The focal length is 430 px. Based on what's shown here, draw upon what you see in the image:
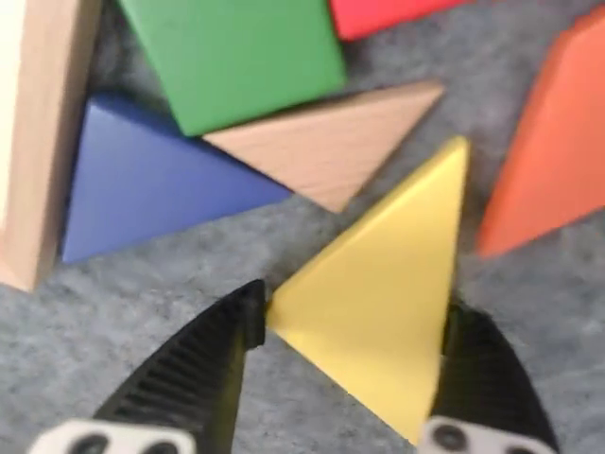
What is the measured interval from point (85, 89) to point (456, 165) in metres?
0.084

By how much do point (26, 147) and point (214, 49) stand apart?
0.047m

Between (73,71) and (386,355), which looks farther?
(386,355)

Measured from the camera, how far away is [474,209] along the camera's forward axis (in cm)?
10.5

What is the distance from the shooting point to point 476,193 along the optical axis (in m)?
0.103

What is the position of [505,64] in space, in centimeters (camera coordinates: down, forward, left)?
(-3.2, 8.8, -4.2)

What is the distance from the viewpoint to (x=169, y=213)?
0.106m

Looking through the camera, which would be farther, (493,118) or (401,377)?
(401,377)

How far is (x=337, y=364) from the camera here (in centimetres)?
12.7

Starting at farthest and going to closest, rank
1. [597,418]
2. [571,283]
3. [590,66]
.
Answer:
[597,418] > [571,283] > [590,66]

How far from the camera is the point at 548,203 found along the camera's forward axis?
0.310 ft

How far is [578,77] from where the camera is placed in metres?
0.080

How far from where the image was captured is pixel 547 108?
0.084m

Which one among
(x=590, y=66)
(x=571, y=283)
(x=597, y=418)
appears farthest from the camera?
(x=597, y=418)

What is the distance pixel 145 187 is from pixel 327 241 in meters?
0.046

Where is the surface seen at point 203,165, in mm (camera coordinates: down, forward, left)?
(-13, 98, 22)

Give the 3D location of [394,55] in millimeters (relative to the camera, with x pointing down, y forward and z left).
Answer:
(-35, 90, -20)

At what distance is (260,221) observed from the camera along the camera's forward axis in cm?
10.6

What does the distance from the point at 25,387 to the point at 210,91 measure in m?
0.139

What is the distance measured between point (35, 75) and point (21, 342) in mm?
100

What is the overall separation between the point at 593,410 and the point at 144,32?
0.158 m

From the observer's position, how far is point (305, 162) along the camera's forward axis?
96 mm

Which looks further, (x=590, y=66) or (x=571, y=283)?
(x=571, y=283)
